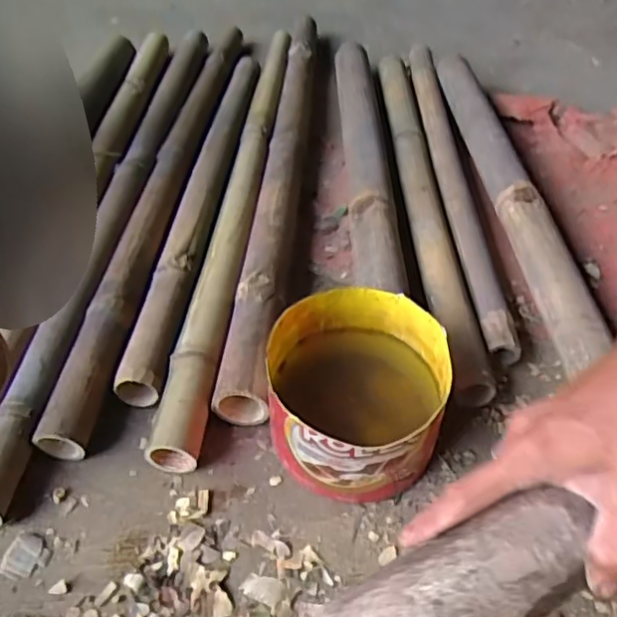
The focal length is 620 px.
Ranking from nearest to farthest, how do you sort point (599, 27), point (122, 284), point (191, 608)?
point (191, 608), point (122, 284), point (599, 27)

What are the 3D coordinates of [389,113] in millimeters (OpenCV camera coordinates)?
(106, -255, 819)

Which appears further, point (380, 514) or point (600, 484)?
point (380, 514)

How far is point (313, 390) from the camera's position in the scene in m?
0.546

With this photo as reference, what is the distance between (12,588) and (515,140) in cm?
76.8

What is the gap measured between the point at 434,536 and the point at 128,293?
16.04 inches

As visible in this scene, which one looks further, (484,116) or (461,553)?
(484,116)

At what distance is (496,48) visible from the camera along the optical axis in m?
1.063

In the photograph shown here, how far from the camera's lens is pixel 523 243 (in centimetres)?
66.0

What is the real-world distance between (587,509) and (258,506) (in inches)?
10.85

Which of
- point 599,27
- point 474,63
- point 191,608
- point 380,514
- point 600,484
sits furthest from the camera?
point 599,27

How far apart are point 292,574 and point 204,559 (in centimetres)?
6.8

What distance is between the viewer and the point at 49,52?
798mm

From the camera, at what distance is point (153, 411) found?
562mm

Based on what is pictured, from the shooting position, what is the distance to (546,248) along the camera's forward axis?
0.642 metres

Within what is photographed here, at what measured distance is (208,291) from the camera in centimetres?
60.2

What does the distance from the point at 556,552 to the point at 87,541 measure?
13.78 inches

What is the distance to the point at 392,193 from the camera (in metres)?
0.698

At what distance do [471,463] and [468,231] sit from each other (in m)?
0.257

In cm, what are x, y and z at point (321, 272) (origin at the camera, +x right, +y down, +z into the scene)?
(1.5, -4.0, 68.6)

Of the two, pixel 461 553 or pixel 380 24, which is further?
pixel 380 24

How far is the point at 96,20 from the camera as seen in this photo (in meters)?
1.163

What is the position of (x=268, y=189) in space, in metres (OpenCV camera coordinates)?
(-0.046, -0.134, 0.706)
